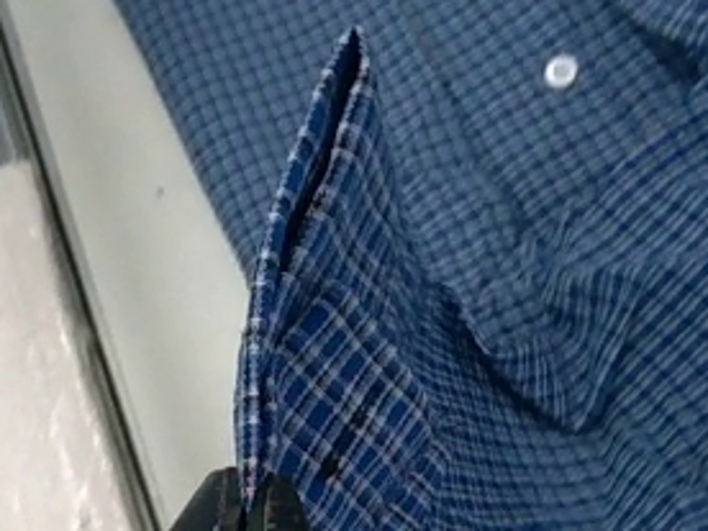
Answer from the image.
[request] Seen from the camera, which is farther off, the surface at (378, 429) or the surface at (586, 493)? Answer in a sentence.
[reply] From the camera's viewpoint, the farther of the surface at (378, 429) and the surface at (586, 493) is the surface at (586, 493).
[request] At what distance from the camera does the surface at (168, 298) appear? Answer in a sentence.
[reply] The scene depth at the surface at (168, 298) is 0.449 meters.
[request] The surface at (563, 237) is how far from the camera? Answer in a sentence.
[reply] The surface at (563, 237) lies at roughly 0.388 meters from the camera.
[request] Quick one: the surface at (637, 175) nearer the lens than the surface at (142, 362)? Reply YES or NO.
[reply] YES
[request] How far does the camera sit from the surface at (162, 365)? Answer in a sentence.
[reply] The distance from the camera to the surface at (162, 365) comes out to 0.440 meters.
